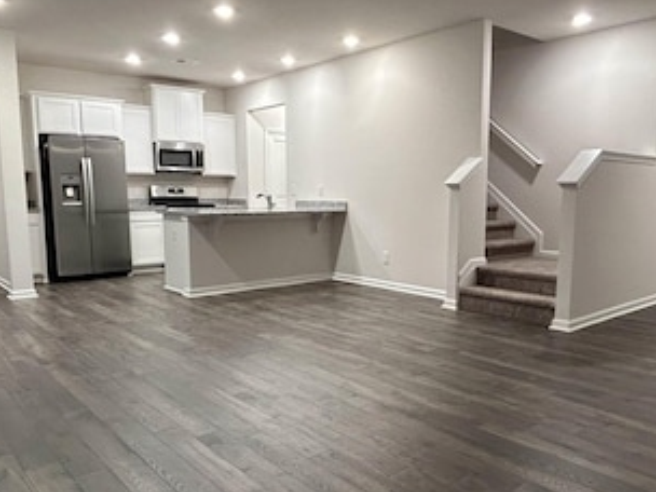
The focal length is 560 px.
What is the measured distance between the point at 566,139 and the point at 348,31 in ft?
8.86

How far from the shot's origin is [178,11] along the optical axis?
524 cm

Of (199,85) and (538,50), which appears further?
(199,85)

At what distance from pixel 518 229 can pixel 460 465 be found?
4.82 metres

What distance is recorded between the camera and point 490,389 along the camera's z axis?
127 inches

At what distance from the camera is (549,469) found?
2.28 metres

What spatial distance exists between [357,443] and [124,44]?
5585 millimetres

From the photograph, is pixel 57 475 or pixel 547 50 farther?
pixel 547 50

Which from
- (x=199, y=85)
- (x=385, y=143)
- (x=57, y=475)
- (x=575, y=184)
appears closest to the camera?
(x=57, y=475)

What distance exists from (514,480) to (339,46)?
535 centimetres

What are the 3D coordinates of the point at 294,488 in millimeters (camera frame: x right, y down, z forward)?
(-126, 965, 2175)

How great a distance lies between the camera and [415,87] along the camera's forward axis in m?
6.03

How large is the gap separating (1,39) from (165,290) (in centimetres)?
304

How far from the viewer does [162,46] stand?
6.54 metres

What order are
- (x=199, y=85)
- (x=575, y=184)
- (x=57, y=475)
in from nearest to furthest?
(x=57, y=475) < (x=575, y=184) < (x=199, y=85)

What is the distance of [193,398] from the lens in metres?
3.16

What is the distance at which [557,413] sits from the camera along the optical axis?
9.36ft

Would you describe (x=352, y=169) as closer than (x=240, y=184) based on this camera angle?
Yes

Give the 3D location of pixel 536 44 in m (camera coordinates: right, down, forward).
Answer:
(2.47, -2.36, 6.56)

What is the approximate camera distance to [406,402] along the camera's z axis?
9.98ft

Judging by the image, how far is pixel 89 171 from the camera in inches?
283

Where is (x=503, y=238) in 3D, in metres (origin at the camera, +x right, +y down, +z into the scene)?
(2.10, -0.08, 6.51)

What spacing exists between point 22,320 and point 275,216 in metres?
2.75
